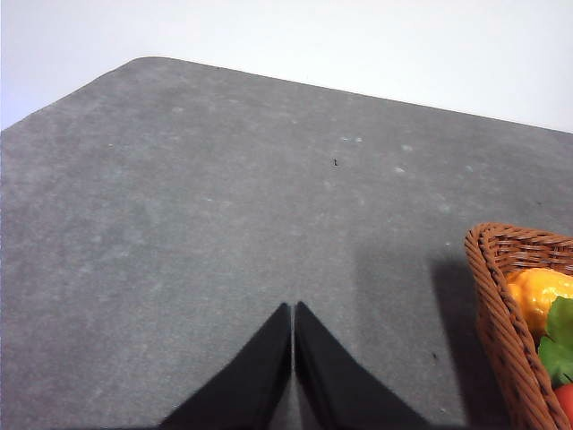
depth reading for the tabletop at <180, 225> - 345 mm
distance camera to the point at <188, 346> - 250 mm
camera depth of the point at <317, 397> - 79 mm
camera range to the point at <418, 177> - 493 mm
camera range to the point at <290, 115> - 597 mm
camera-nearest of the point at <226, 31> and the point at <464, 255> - the point at <464, 255>
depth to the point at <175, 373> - 234 mm
